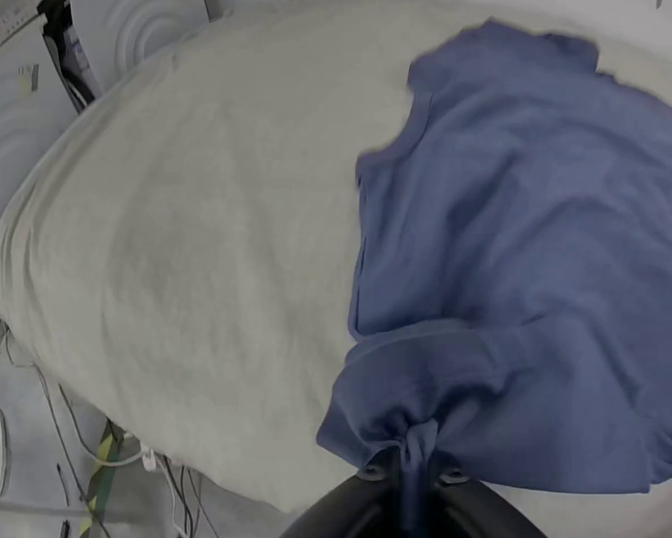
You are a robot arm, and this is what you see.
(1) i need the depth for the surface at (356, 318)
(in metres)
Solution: ~0.163 m
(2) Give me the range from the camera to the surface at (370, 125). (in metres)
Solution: ~0.263 m
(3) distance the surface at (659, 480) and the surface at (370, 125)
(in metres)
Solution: ~0.325 m
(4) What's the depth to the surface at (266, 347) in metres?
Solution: ~0.169 m
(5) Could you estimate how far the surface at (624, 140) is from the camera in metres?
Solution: ~0.202 m
